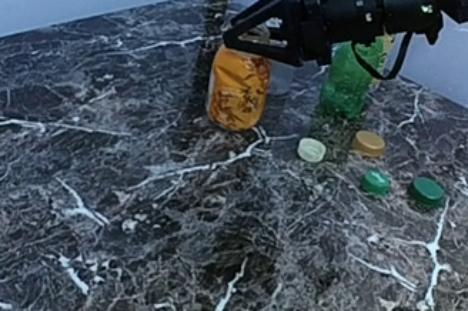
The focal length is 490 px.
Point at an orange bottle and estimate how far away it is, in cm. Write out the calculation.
Location: (238, 89)
Edges: (208, 86), (268, 94)
Apparent span = √((268 − 208)² + (94 − 86)²) = 61 px
Actual span ≈ 6.4 cm
Distance from the camera = focal length × actual span ÷ apparent span = 490 × 6.4 ÷ 61 = 51.4 cm
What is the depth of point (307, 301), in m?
0.339
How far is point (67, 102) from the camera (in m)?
0.544
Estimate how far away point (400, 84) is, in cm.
75.1
